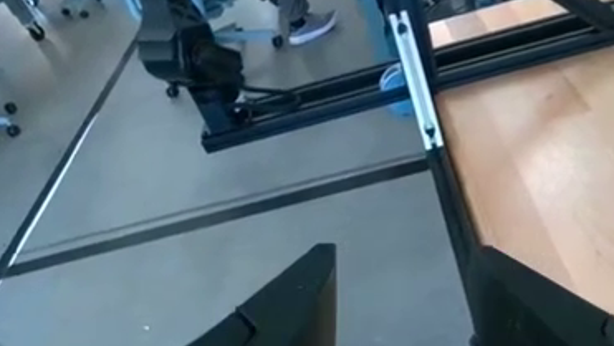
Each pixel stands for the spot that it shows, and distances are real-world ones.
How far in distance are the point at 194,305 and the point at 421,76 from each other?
1.345 metres

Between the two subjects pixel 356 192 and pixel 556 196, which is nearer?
pixel 556 196

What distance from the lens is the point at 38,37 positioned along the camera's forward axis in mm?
4668

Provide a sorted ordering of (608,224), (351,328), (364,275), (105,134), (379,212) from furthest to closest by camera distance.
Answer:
(105,134) > (379,212) > (364,275) > (351,328) > (608,224)

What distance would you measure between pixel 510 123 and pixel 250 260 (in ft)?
4.412

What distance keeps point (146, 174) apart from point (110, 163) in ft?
0.973

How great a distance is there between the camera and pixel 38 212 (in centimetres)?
247.5

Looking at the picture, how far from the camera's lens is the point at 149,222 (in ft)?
7.015

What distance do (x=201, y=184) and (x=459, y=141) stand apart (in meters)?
1.785

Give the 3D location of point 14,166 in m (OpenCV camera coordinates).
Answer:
(-1.504, -0.033, 2.924)

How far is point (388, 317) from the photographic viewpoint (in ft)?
4.737

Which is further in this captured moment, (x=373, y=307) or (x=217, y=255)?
(x=217, y=255)

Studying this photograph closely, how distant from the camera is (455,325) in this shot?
4.433 ft

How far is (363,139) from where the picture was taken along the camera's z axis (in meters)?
2.108

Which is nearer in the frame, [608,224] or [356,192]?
[608,224]

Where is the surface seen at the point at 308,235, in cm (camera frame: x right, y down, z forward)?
(1.0, 20.8, 178.7)

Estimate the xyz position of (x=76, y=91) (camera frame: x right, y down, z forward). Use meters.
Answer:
(-1.414, -0.501, 3.476)

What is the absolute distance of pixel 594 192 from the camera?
43.3 cm

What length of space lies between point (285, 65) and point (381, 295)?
5.325 feet

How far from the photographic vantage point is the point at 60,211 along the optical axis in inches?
95.61

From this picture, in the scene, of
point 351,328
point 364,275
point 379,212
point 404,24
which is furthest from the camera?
point 379,212

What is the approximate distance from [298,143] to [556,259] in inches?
73.11

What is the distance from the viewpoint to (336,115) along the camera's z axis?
65.4 cm
